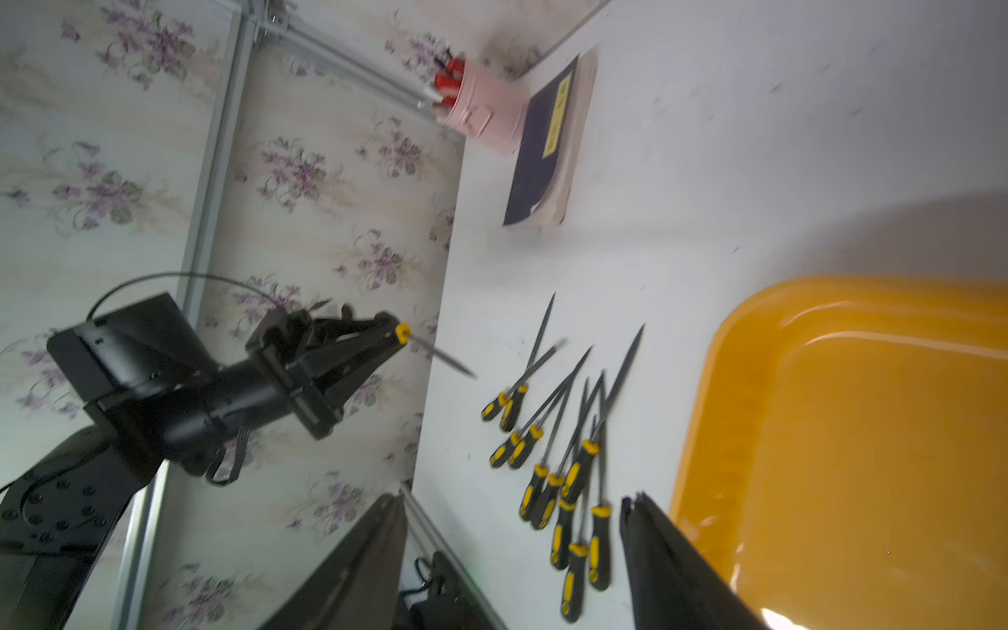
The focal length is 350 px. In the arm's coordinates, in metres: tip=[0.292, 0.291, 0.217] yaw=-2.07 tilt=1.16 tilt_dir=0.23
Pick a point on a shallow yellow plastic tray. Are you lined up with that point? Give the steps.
Shallow yellow plastic tray: at (841, 497)
Where the gripper would land if lowered straight down: (813, 469)
Offset right in the picture ≈ 0.009 m
Offset up in the picture ≈ -0.013 m
Picture right, in the arm's axes = (cos(yaw), sin(yaw)) = (cos(-2.07), sin(-2.07)) = (-0.479, -0.878)
Picture up, in the arm's axes = (-sin(yaw), cos(yaw)) = (0.878, -0.479)
Move = offset right × picture right + offset up × picture up = 0.009 × (-0.479, -0.878) + (-0.013) × (0.878, -0.479) = (-0.016, -0.002) m
Goal = tip + move = (0.292, 0.291) + (-0.016, -0.002) = (0.276, 0.289) m
Distance to move = √((-0.016)² + (-0.002)²) = 0.016 m
Lined up (within 0.02 m)? 0.016 < 0.02, so yes
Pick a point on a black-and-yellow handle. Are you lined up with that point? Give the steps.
Black-and-yellow handle: at (600, 569)
Where the gripper would land if lowered straight down: (813, 469)
Offset right in the picture ≈ -0.160 m
Offset up in the picture ≈ -0.089 m
Picture right, in the arm's axes = (cos(yaw), sin(yaw)) = (cos(-2.07), sin(-2.07)) = (-0.479, -0.878)
Picture up, in the arm's axes = (-sin(yaw), cos(yaw)) = (0.878, -0.479)
Move = offset right × picture right + offset up × picture up = -0.160 × (-0.479, -0.878) + (-0.089) × (0.878, -0.479) = (-0.002, 0.183) m
Goal = tip + move = (0.292, 0.291) + (-0.002, 0.183) = (0.290, 0.474) m
Distance to move = √((-0.002)² + 0.183²) = 0.183 m
Lined up (within 0.02 m)? 0.183 ≥ 0.02, so no
